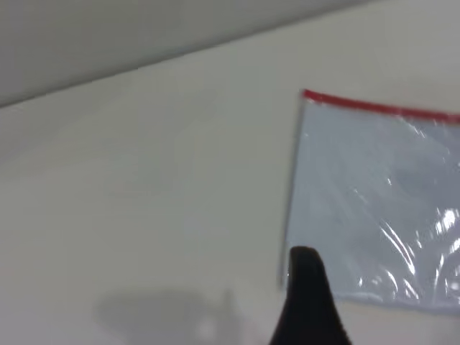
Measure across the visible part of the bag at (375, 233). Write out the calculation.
True span ≈ 23.3 cm
Endpoints: (367, 302), (392, 106)
Span in pixels = sqrt((392 - 367)^2 + (302 - 106)^2) = 198 px
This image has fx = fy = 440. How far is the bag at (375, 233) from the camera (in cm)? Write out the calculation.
Depth = focal length * true span / span in pixels = 440 * 23.3 / 198 = 51.8 cm
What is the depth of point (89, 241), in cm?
45.0
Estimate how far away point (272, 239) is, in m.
0.471
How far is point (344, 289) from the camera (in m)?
0.461
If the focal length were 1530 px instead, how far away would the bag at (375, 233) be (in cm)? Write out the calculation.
Depth = focal length * true span / span in pixels = 1530 * 23.3 / 198 = 180.0 cm
